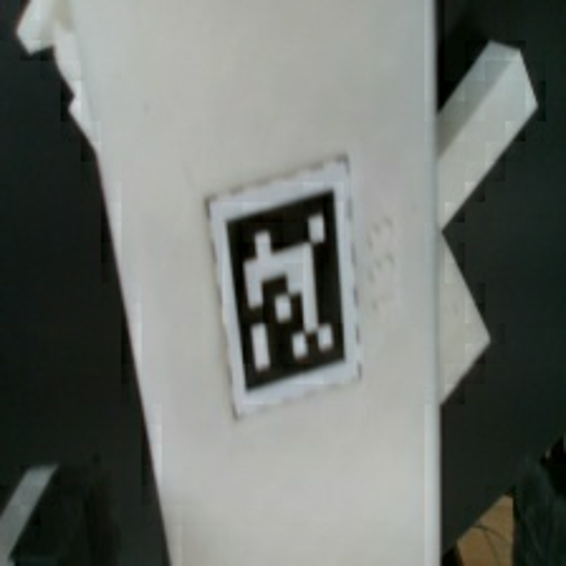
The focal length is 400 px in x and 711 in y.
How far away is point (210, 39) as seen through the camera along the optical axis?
0.065m

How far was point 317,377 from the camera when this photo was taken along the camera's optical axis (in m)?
0.078

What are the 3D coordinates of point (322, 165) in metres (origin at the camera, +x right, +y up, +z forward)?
(0.006, 0.011, 0.070)

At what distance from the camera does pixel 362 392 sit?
0.079m

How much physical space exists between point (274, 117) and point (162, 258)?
0.025 m

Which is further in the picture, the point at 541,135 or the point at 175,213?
the point at 541,135

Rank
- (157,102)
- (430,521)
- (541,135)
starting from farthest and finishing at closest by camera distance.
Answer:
(541,135), (430,521), (157,102)

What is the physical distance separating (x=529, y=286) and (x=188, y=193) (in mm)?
262

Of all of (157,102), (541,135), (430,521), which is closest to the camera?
(157,102)

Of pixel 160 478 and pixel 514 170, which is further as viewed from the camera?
pixel 514 170

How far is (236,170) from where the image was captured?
69mm

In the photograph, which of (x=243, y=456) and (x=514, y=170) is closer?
(x=243, y=456)

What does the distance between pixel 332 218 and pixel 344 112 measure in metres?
0.011

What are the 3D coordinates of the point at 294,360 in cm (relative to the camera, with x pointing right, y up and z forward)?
(0.1, -0.9, 7.7)

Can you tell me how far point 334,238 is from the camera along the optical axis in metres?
0.072

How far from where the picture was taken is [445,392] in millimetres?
115

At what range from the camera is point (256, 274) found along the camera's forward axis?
0.238 feet

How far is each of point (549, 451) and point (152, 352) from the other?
1.032ft

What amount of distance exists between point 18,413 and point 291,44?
27.9cm

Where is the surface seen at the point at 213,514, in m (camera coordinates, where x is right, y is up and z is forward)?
(-0.015, -0.028, 0.083)

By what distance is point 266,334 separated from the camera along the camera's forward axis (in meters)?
0.075

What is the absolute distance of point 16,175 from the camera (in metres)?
0.233

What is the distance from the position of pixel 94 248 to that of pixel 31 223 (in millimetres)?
37
